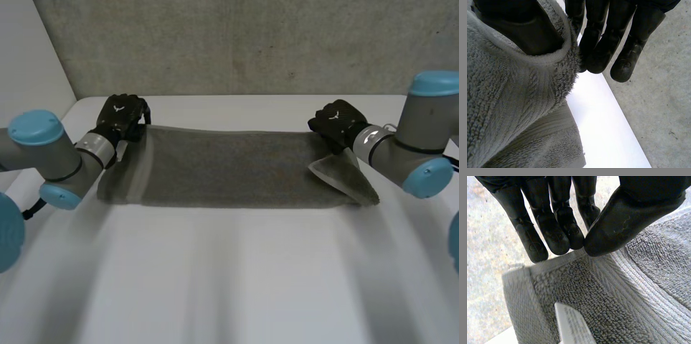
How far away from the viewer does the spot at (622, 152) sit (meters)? Looks like 0.377 m.
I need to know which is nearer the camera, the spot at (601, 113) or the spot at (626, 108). Going with the spot at (601, 113).
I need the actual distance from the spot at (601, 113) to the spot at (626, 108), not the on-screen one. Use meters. About 0.144 m apart.
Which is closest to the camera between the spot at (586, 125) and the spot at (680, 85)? The closer one is the spot at (586, 125).
